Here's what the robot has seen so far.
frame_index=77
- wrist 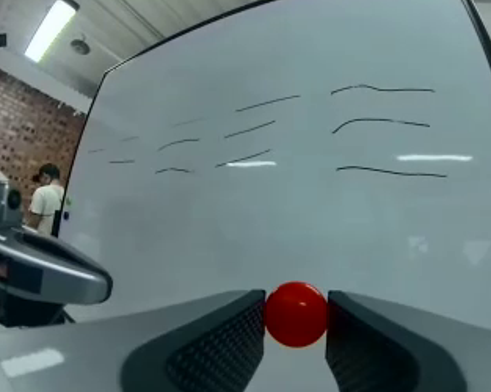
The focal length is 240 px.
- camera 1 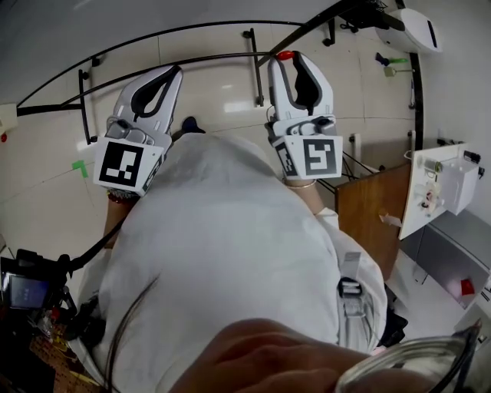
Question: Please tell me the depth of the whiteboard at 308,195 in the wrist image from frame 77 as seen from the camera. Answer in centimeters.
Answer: It's 29.0 centimeters away.

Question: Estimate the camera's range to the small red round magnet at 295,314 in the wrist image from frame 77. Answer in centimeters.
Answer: Depth: 10.3 centimeters.

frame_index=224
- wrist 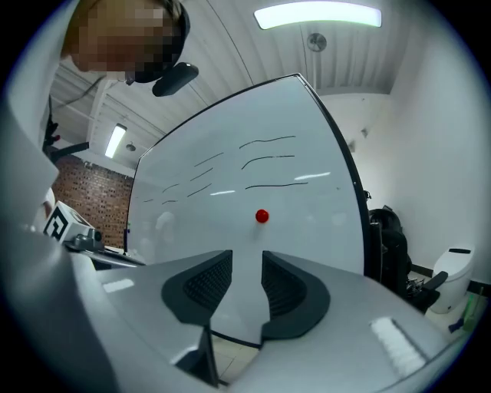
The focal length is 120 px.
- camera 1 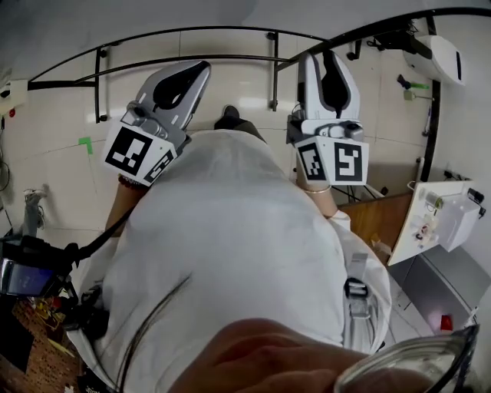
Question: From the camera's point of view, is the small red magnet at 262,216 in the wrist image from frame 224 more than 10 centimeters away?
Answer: yep

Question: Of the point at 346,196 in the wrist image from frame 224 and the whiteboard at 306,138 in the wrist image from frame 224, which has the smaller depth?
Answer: It looks like the point at 346,196 in the wrist image from frame 224 is nearer.

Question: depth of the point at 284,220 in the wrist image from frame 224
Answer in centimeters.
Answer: Roughly 21.2 centimeters.

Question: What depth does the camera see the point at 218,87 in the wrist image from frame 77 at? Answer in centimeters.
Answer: Maybe 41.6 centimeters.

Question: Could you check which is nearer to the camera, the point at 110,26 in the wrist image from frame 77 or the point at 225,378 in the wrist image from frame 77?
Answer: The point at 225,378 in the wrist image from frame 77 is in front.

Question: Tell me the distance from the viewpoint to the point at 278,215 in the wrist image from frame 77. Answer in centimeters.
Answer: 30.6 centimeters, roughly.

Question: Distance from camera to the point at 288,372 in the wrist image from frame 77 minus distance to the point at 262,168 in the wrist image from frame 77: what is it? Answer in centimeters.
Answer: Close to -8.0 centimeters.

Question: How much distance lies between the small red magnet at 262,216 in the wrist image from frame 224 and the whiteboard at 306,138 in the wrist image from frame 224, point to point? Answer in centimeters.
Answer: 20.0 centimeters or so.

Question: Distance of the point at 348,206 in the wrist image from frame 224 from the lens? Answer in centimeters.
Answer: Estimated at 17.1 centimeters.

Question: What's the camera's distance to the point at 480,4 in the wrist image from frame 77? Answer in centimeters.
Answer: About 68.8 centimeters.

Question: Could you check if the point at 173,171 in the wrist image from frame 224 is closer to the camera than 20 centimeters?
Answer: nope

